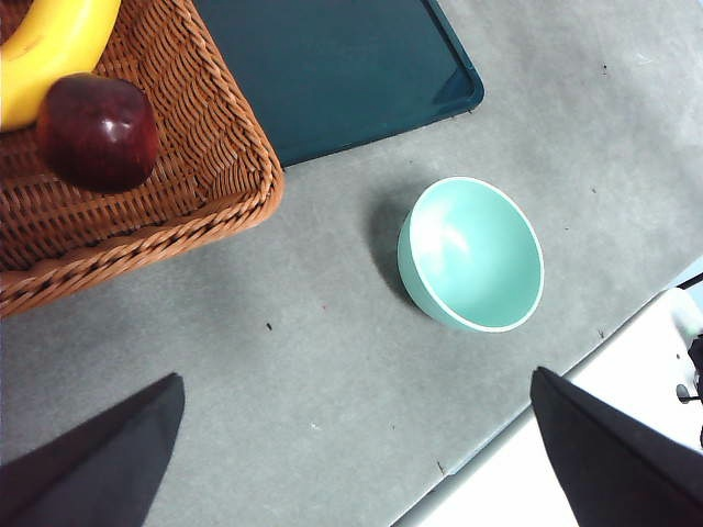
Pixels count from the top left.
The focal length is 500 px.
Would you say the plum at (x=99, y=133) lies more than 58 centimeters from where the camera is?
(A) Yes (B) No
(B) No

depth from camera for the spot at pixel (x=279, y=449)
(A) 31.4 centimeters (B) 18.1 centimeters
(A) 31.4 centimeters

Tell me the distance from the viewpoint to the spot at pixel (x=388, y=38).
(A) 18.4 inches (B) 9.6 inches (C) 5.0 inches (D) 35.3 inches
(A) 18.4 inches

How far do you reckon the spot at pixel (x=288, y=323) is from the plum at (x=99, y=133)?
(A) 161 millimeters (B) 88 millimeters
(A) 161 millimeters

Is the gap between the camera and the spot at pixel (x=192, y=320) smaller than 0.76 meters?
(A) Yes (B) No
(A) Yes

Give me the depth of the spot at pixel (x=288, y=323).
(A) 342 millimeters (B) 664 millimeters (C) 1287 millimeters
(A) 342 millimeters

